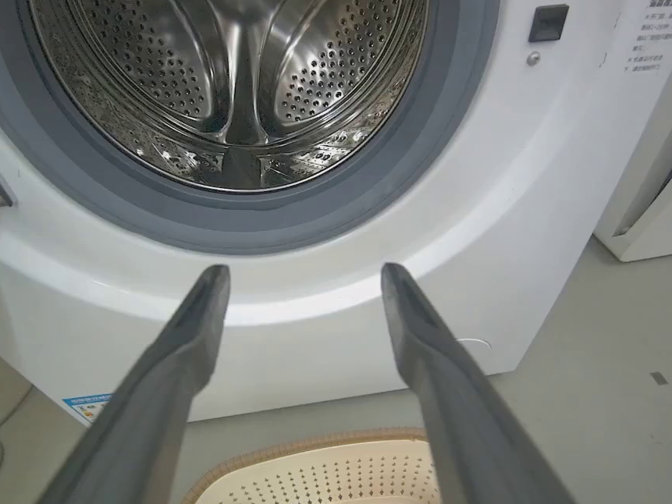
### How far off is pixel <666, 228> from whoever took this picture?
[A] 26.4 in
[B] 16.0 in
[A] 26.4 in

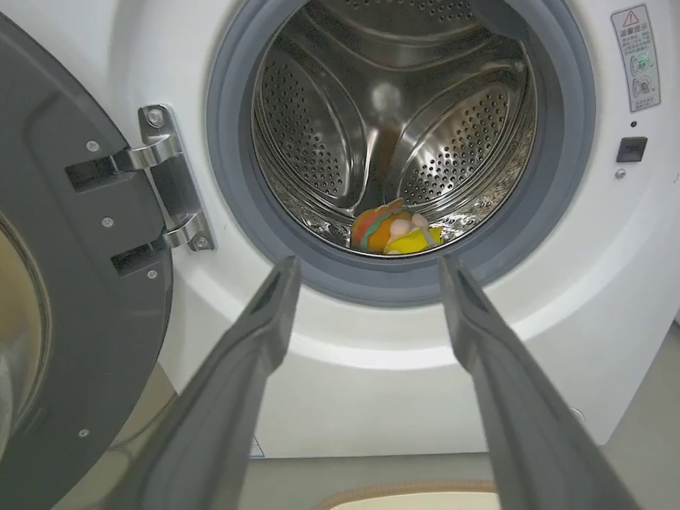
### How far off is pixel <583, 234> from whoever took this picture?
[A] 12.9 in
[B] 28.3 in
[A] 12.9 in

